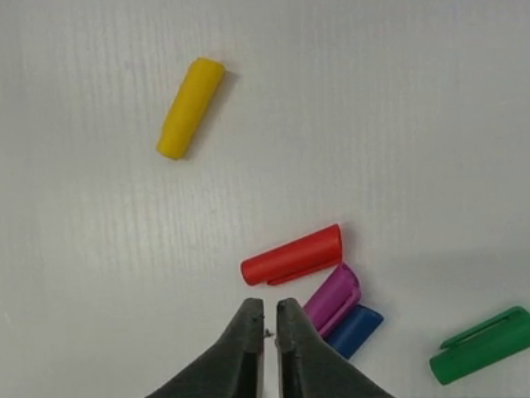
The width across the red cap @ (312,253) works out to 0.014 meters.
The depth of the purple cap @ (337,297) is 0.202 meters.
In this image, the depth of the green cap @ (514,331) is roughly 0.187 meters.
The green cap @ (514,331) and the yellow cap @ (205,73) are 0.148 meters apart.
